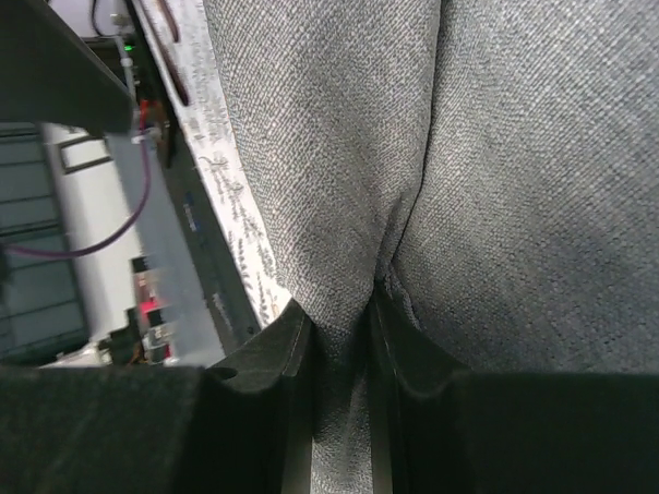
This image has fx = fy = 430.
From the fingertips, the distance to the napkin located at 344,325 comes to 4.3cm.
